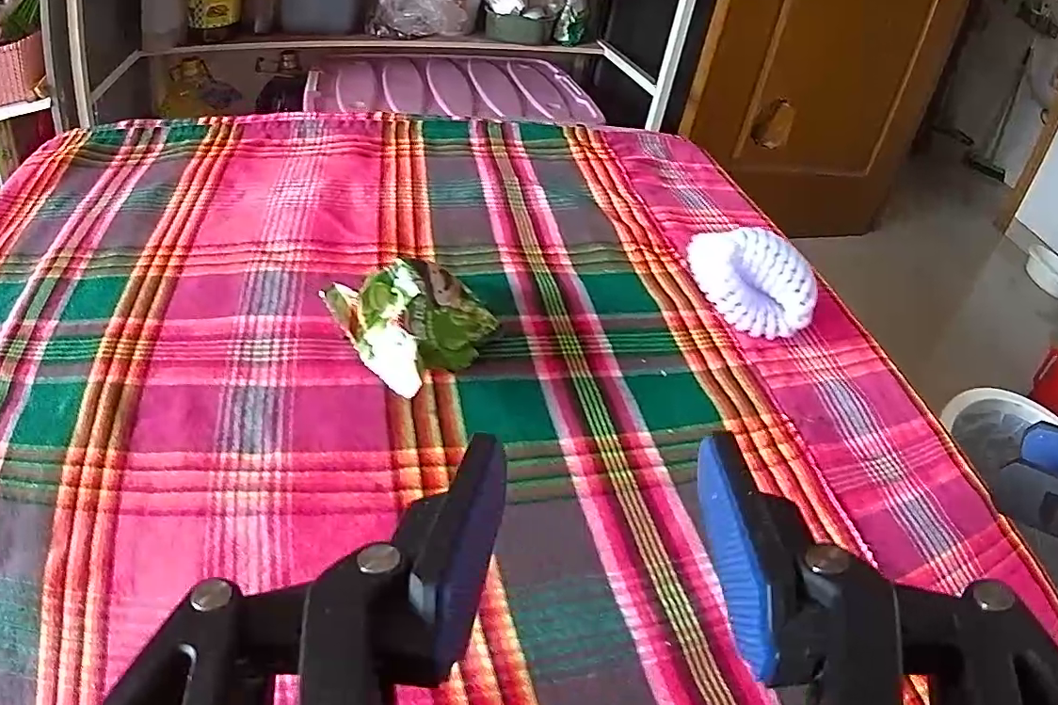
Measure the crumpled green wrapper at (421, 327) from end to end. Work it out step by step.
True span ≈ 5.3 cm
Edge pixels: (382, 268), (451, 373)
Span in pixels = √((451 - 382)² + (373 - 268)²) = 126 px
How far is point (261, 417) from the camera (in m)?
0.197
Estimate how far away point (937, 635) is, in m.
0.060
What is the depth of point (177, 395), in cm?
19.0
